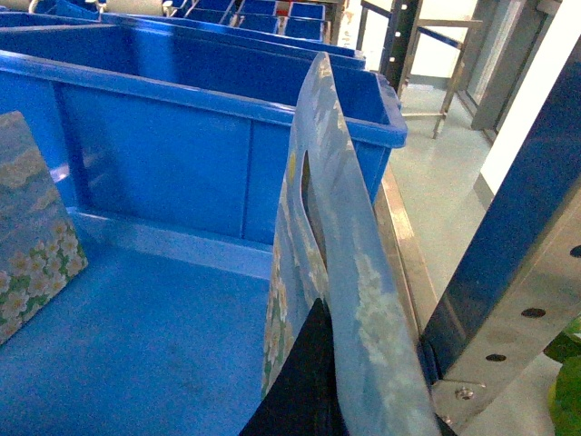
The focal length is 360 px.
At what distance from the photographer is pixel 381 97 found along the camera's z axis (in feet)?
1.385

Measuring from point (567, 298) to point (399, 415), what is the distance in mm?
183

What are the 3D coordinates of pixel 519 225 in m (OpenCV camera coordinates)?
(0.113, 0.001, 0.185)

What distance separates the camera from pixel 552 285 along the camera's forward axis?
18.8cm

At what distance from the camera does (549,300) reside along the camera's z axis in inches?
7.68

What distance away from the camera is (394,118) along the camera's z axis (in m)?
0.343

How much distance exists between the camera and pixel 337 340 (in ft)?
0.259

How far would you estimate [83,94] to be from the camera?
33.5 centimetres

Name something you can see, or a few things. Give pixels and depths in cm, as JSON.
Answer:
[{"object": "steel frame post", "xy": [517, 301], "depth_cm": 19.7}]

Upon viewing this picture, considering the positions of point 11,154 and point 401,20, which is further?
point 401,20

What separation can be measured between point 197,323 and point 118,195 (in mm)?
175

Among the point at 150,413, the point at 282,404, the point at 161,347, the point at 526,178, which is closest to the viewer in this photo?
the point at 282,404

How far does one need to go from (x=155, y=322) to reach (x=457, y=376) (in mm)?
247

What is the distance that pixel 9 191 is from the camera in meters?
0.265

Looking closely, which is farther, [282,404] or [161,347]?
[161,347]

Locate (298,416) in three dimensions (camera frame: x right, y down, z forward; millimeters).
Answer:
(0, 32, 61)

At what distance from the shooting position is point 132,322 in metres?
0.317

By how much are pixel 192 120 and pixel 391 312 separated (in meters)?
0.308
